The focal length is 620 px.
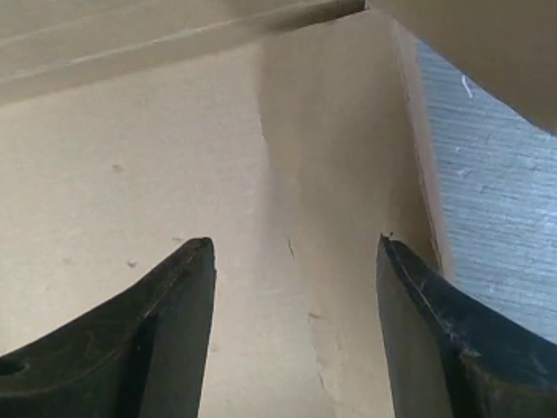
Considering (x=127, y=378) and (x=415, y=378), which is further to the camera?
(x=415, y=378)

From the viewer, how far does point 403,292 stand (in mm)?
111

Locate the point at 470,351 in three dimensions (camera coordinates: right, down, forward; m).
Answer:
(0.025, 0.018, 0.079)

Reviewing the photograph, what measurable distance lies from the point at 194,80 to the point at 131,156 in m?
0.04

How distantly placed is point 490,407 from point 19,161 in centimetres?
22.8

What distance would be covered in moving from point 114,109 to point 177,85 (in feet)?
0.09

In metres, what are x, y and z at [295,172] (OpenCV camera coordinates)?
(0.006, -0.013, 0.214)

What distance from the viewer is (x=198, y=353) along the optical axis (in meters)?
0.13

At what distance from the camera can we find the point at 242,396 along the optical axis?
9.99 inches

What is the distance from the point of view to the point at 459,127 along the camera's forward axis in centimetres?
21.3

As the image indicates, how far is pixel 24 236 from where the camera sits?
0.25 meters

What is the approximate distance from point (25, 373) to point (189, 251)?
2.47 inches

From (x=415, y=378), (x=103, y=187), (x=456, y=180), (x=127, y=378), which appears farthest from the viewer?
(x=103, y=187)

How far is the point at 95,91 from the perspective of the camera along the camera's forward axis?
232 millimetres

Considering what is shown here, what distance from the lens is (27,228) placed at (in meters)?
0.25

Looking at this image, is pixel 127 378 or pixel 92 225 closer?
pixel 127 378

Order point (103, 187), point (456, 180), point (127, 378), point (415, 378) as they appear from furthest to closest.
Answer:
1. point (103, 187)
2. point (456, 180)
3. point (415, 378)
4. point (127, 378)

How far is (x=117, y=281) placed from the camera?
248 millimetres

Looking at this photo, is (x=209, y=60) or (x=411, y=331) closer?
(x=411, y=331)

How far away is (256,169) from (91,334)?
14.2 cm

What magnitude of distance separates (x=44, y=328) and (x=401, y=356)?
0.629ft

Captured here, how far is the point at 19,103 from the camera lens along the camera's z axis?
0.24 m

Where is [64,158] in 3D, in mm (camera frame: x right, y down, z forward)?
(-84, -20, 242)
